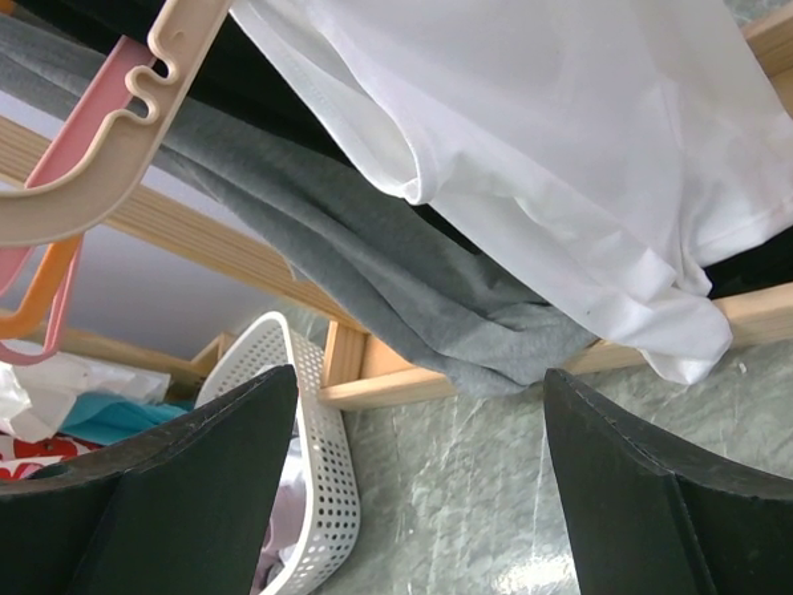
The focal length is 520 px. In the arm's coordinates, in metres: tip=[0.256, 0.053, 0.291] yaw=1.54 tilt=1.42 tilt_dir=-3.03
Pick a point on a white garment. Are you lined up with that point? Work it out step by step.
White garment: pixel (613, 146)
Spot straight below the gripper: (734, 498)
Offset right in the image ≈ 0.028 m (measured parallel to the ground, though from here the point appears left of the landing spot)
Offset up in the image ≈ 0.160 m
Image right, in the arm's axes = (cos(yaw), sin(yaw)) = (cos(1.54), sin(1.54)) = (0.031, 1.000)
Image up, in the arm's axes = (-sin(yaw), cos(yaw)) = (-1.000, 0.031)
Move = offset right · image right + offset up · image up = 0.028 · (0.031, 1.000) + 0.160 · (-1.000, 0.031) = (-0.159, 0.033) m
Goal = tip + move = (0.256, 0.053) + (-0.159, 0.033) = (0.097, 0.086) m
Distance to move = √((-0.159)² + 0.033²) = 0.162 m
Lined up (within 0.02 m)? 0.162 ≥ 0.02, so no
